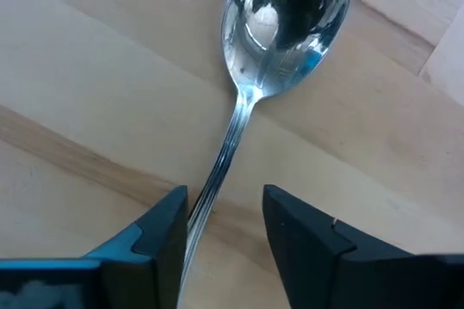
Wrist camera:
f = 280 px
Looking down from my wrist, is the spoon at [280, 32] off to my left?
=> No
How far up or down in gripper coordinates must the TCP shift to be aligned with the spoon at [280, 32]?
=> Up 0.061 metres
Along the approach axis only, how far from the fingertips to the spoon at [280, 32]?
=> Approximately 0.009 metres
